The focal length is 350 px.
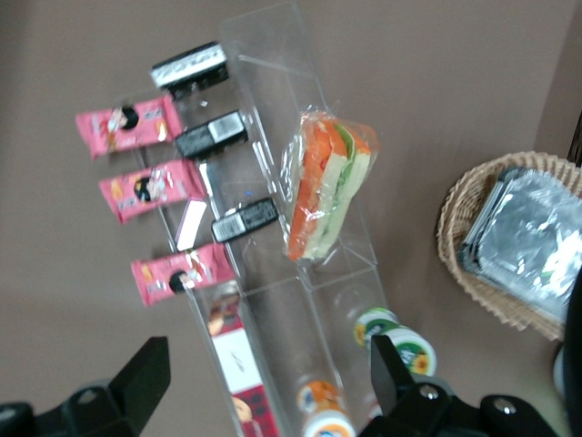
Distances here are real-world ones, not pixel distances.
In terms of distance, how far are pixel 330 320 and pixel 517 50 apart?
19.59 inches

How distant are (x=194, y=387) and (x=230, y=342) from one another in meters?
0.18

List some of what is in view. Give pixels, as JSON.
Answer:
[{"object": "rack", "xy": [300, 264]}]

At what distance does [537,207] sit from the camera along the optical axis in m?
0.50

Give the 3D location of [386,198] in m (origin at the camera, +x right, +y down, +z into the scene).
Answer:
(0.137, -0.032, 0.529)

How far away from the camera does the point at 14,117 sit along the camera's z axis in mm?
477

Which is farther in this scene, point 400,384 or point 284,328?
point 284,328

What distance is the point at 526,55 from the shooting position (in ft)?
1.73

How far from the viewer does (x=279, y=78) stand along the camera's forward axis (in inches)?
19.71

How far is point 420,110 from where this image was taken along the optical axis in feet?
1.71

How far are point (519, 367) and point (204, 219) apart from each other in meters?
0.56

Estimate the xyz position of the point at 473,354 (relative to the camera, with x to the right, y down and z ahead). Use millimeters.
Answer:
(290, 221, 566)

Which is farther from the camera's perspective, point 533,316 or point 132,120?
point 533,316

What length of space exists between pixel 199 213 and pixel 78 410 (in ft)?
1.40

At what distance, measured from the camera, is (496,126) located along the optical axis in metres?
0.53

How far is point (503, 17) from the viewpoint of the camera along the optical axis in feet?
1.70

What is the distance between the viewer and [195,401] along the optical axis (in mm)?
536

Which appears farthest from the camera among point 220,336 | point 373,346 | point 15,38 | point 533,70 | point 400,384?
point 533,70
